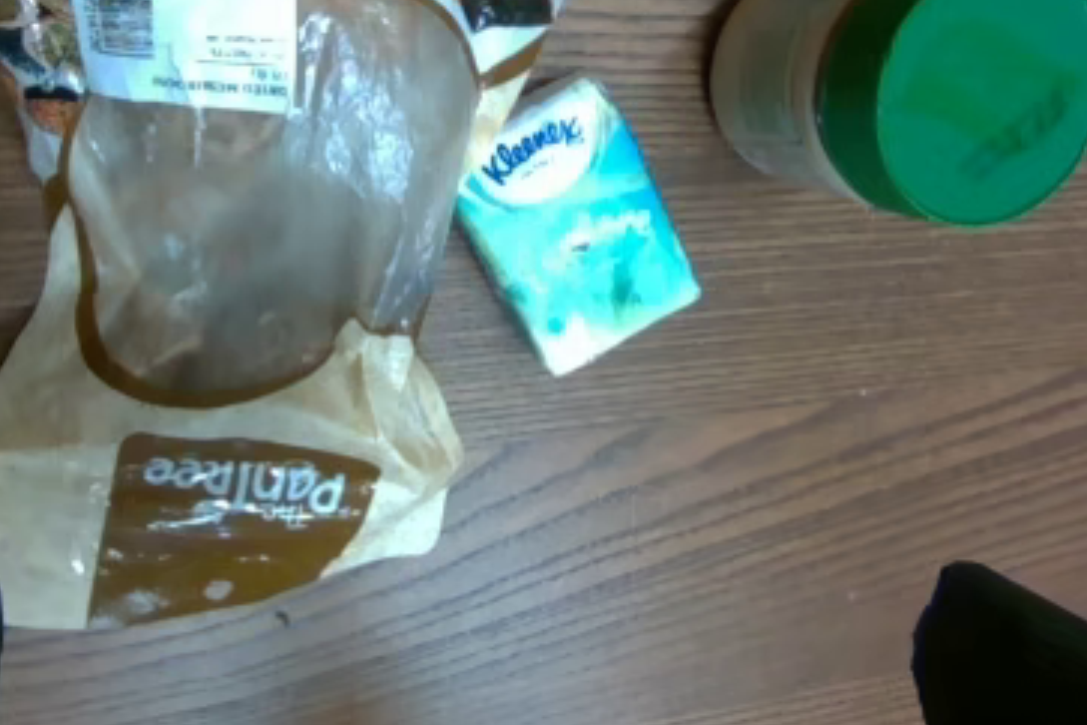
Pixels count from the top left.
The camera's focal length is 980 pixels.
Q: Please work out how wide the teal tissue pack near (561, 211) is. Report lengths in cm. Number only.
A: 5.2
Q: Say the depth of the green-lidded jar. Report lengths in cm. Number only.
A: 22.7
